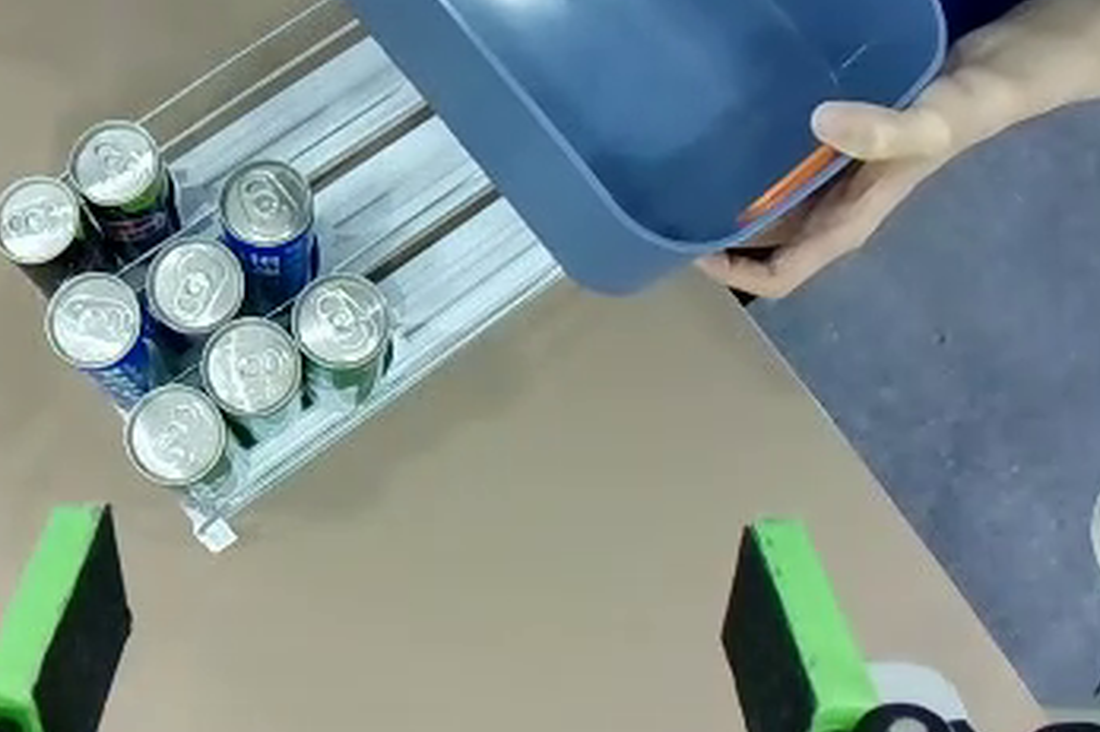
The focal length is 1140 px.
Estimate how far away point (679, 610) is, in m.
0.687
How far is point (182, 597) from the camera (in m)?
0.676
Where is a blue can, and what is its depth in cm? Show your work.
Position in the image: (264, 204)
Edge pixels: (226, 241), (314, 232)
Size in pixels = √((314 - 226)² + (241 - 232)²) = 88 px
Actual size ≈ 4.8 cm
Depth = focal length · actual size / size in pixels = 1140 · 4.8 / 88 = 62.2 cm
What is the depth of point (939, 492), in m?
1.623
